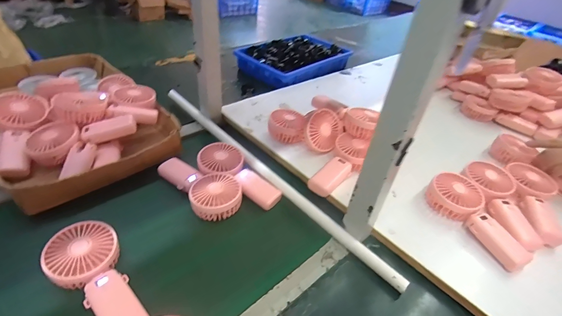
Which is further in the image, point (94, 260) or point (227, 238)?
point (227, 238)

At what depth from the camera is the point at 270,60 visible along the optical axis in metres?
0.96

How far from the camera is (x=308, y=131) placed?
60.0 centimetres

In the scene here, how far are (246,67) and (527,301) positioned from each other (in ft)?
2.80

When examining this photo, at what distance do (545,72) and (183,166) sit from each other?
95.5 centimetres

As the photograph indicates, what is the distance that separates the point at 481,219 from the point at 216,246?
1.476 feet

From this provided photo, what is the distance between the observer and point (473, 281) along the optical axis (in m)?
0.44

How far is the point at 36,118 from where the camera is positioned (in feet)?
1.93

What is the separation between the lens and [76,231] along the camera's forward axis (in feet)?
1.40

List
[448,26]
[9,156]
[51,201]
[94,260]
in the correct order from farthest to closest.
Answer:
[9,156]
[51,201]
[94,260]
[448,26]

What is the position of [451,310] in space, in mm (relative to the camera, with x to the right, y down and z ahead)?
(244, 219, 430)

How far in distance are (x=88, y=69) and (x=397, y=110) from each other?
0.85 metres

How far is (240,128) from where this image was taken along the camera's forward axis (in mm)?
687

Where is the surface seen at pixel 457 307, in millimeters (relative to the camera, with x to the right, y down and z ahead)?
(252, 214, 429)

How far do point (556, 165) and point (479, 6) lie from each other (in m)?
0.51

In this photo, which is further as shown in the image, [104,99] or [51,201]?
[104,99]

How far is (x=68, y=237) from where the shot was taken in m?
0.42

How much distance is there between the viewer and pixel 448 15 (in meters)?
0.27

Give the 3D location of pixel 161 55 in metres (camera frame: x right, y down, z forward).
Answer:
(-0.968, -0.830, 2.424)

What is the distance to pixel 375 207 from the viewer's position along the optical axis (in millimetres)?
430

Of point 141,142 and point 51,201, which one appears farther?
point 141,142

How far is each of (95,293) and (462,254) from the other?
534 mm

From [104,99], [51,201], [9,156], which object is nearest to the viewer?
[51,201]
